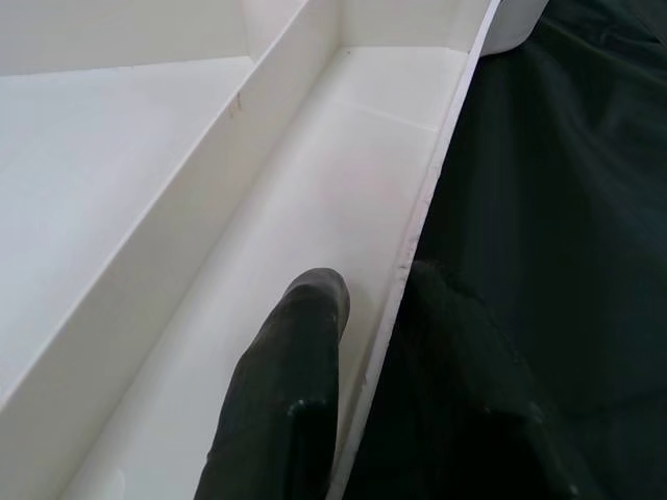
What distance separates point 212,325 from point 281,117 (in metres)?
0.085

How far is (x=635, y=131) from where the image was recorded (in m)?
0.221

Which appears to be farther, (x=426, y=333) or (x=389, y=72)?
(x=389, y=72)

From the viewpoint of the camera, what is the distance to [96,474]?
10.2cm

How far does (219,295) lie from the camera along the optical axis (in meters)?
0.126

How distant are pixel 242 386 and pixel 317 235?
79 millimetres

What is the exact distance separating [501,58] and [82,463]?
0.965 feet

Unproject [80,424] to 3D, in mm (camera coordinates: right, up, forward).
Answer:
(-60, -44, 101)

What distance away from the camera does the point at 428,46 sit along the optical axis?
7.95 inches

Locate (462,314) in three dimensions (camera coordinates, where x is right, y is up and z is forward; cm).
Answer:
(2.2, -1.2, 6.9)

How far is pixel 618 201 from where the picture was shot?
0.192m

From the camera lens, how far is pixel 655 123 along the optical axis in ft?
0.735

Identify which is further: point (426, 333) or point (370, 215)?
point (370, 215)

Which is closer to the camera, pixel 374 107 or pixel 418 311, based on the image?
pixel 418 311

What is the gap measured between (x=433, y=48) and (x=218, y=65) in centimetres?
10.6

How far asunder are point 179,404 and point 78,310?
0.035 m

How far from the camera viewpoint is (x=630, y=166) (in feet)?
0.677

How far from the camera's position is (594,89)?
24.5cm

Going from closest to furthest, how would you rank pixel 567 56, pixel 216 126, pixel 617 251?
pixel 216 126
pixel 617 251
pixel 567 56

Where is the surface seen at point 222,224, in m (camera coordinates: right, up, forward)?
(-0.036, 0.006, 0.139)

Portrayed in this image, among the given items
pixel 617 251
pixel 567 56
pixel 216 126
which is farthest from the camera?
pixel 567 56

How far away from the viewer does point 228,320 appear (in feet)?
0.397
